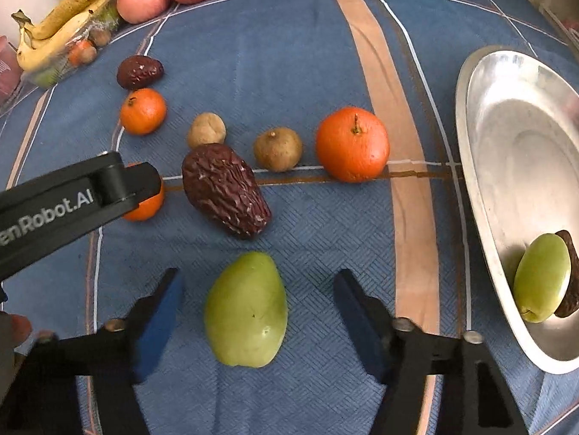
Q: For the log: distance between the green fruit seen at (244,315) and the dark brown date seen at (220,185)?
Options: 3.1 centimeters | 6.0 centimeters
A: 6.0 centimeters
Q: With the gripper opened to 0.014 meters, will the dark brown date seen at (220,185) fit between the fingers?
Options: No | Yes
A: No
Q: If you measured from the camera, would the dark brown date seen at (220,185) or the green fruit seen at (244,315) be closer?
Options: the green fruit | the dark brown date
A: the green fruit
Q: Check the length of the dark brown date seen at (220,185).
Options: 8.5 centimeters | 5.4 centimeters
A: 5.4 centimeters
